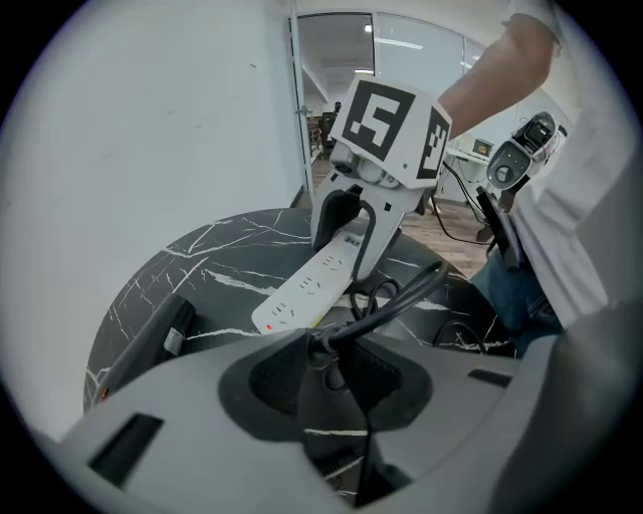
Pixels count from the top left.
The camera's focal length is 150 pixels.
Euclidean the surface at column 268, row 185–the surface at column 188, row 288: 108.6cm
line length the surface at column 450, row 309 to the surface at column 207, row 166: 86.1cm
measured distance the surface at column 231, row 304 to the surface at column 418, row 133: 25.4cm
